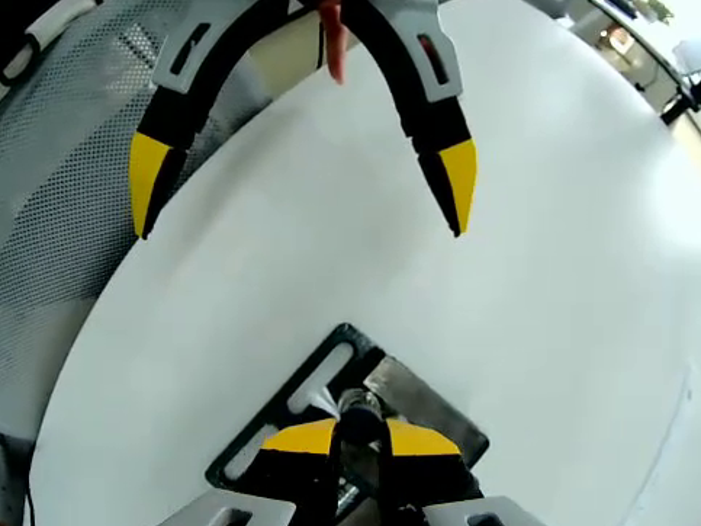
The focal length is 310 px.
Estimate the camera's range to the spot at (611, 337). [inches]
In camera coordinates, the spot at (611, 337) has a depth of 8.1 inches.
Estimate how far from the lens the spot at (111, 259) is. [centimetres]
The depth of the spot at (111, 259) is 22.5 centimetres.
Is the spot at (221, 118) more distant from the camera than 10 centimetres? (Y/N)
Y
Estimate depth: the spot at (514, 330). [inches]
In this image, the depth of the spot at (514, 330) is roughly 8.0 inches.
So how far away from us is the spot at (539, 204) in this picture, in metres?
In camera coordinates, the spot at (539, 204) has a depth of 0.234 metres.
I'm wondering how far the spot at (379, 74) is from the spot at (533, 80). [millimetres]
The vector from the spot at (533, 80) to the spot at (379, 74) has a length of 205 millimetres.
